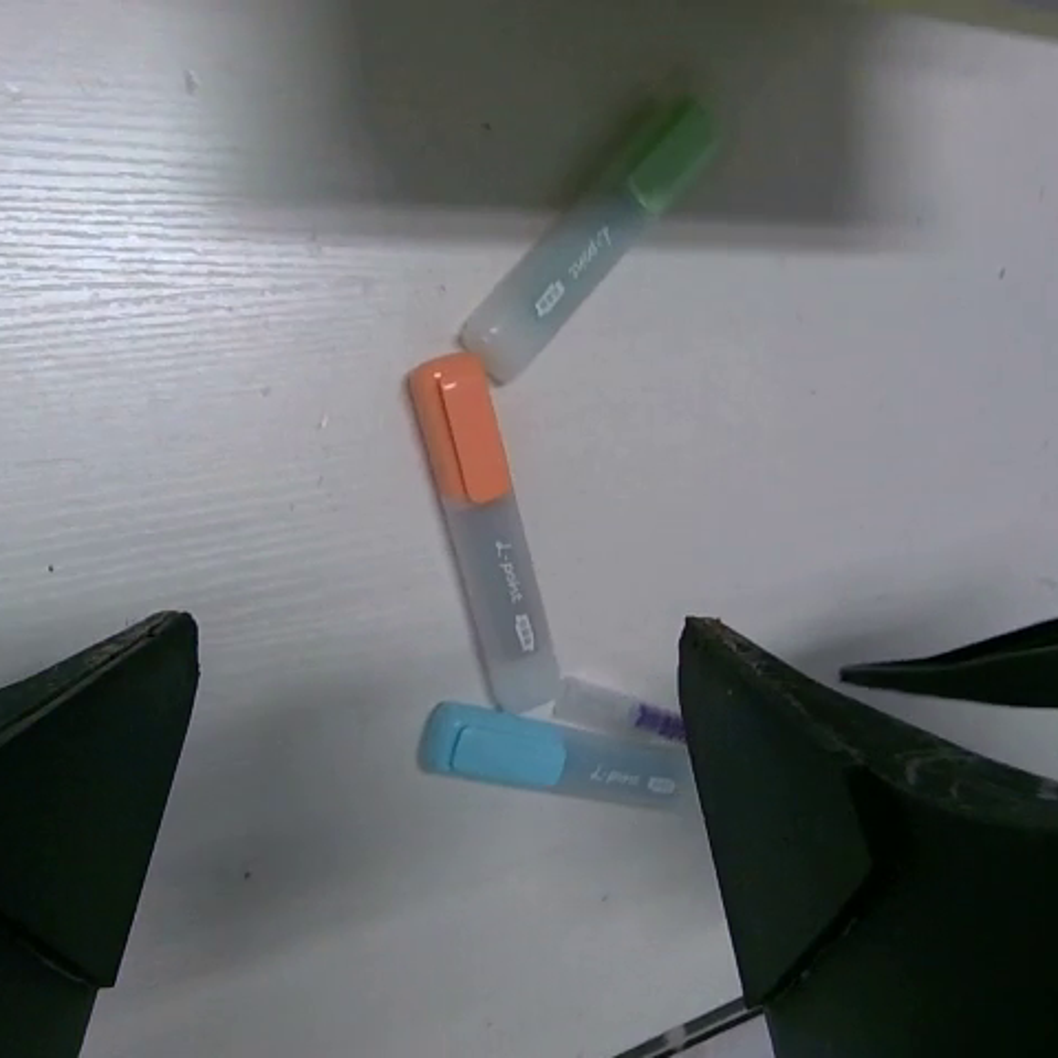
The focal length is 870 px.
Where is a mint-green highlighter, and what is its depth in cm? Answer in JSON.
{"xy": [594, 236], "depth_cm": 27.7}
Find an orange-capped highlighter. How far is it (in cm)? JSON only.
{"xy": [483, 530], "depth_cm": 27.3}
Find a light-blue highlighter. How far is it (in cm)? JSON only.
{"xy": [547, 752], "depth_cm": 28.9}
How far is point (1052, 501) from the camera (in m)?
0.413
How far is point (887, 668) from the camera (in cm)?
29.0
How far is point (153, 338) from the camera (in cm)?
23.7
